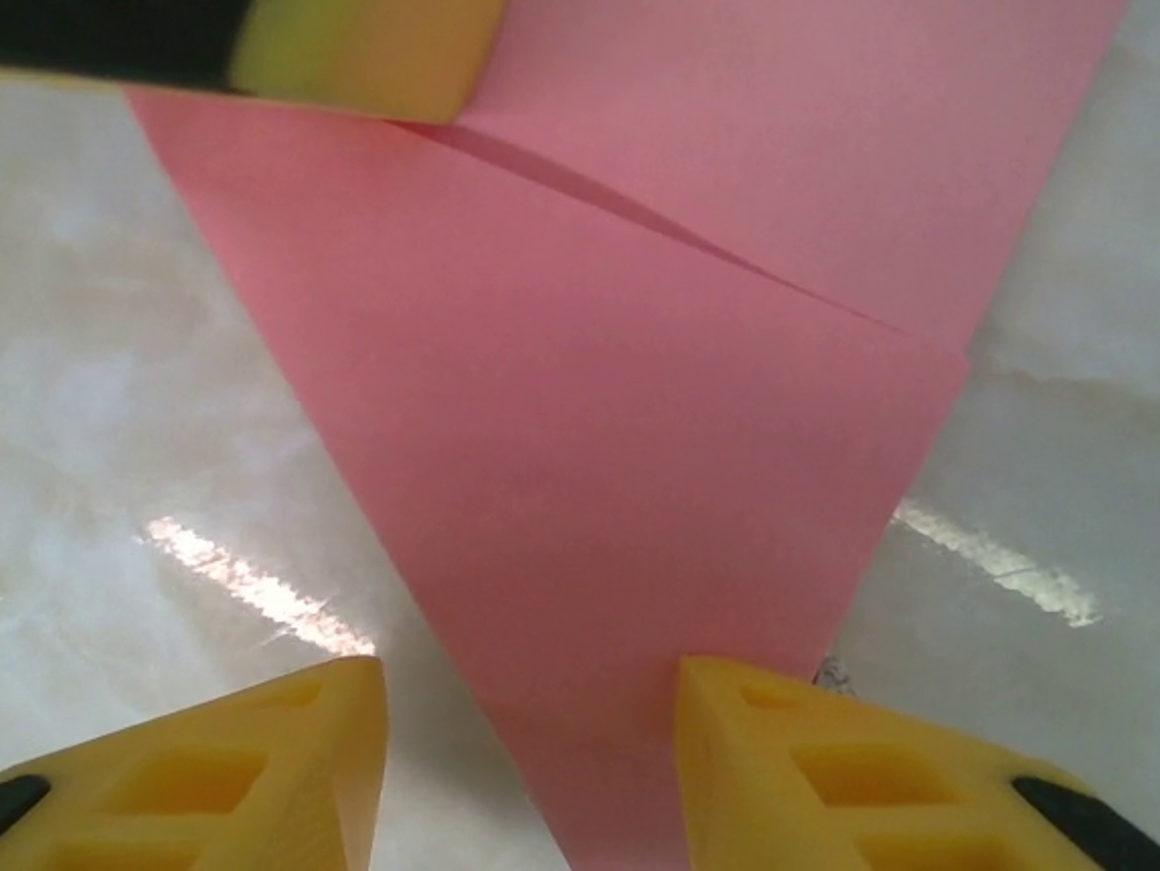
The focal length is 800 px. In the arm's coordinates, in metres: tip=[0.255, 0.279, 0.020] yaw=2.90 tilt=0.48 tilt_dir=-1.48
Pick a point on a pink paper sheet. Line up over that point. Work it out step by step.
Pink paper sheet: pixel (835, 86)
Where the gripper would land: (546, 661)
Error right in the image ~ 0.036 m
Error up in the image ~ 0.073 m
Image right, in the arm's axes = (cos(yaw), sin(yaw)) = (cos(2.90), sin(2.90)) = (-0.971, 0.239)
Image up, in the arm's axes = (-sin(yaw), cos(yaw)) = (-0.239, -0.971)
Move = error right * image right + error up * image up = 0.036 * (-0.971, 0.239) + 0.073 * (-0.239, -0.971) = (-0.052, -0.062) m
New position = tip + move = (0.255, 0.279) + (-0.052, -0.062) = (0.203, 0.217) m
Length of the move = sqrt((-0.052)**2 + (-0.062)**2) = 0.081 m
Lined up to begin with (within 0.02 m)? 0.081 >= 0.02, so no
